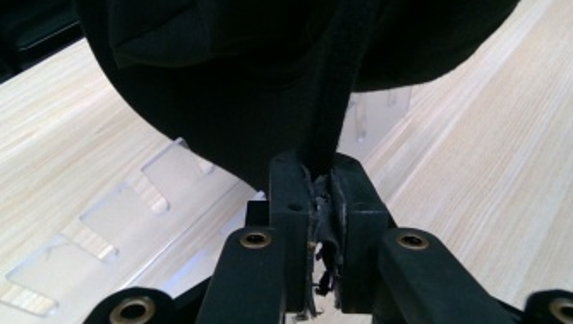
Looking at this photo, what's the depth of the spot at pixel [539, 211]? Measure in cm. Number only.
23.4
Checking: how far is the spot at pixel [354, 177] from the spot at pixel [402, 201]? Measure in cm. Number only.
16.6
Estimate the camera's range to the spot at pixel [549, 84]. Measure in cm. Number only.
30.5
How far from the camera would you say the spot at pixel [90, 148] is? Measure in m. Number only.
0.318
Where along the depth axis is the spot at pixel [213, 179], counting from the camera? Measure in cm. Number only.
25.1
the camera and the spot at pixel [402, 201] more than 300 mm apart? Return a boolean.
false
